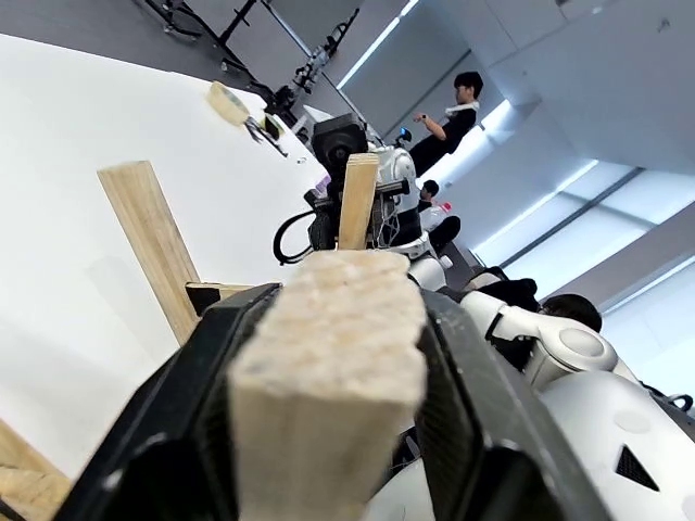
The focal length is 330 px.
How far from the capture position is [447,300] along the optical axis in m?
0.079

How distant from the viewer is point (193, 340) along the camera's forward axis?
0.066 meters

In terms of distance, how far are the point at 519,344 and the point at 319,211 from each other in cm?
25.6

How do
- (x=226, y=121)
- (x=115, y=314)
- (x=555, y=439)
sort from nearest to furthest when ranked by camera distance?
(x=555, y=439), (x=115, y=314), (x=226, y=121)

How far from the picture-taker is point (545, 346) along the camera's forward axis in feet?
1.096

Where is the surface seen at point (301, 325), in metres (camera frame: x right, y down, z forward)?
(-0.010, 0.010, 0.069)

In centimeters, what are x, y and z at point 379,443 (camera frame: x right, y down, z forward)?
(0.6, 3.3, 6.5)

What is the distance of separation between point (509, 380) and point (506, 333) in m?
0.342

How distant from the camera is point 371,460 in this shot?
0.067 meters

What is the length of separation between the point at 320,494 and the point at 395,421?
0.087 ft

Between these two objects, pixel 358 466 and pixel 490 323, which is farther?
pixel 490 323

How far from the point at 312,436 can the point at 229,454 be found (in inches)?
0.63

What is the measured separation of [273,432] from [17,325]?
0.299 meters

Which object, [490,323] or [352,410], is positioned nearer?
[352,410]

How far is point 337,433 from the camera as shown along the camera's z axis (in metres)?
0.063

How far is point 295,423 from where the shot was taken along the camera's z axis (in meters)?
0.063

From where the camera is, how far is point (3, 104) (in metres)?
0.360

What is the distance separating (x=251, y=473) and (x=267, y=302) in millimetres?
36

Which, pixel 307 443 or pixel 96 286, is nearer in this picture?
pixel 307 443

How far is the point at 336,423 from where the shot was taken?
62 mm

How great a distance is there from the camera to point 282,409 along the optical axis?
0.061m

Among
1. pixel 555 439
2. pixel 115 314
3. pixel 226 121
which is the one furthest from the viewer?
pixel 226 121

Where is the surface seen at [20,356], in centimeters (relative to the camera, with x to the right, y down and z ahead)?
(-23.8, 5.7, 23.5)
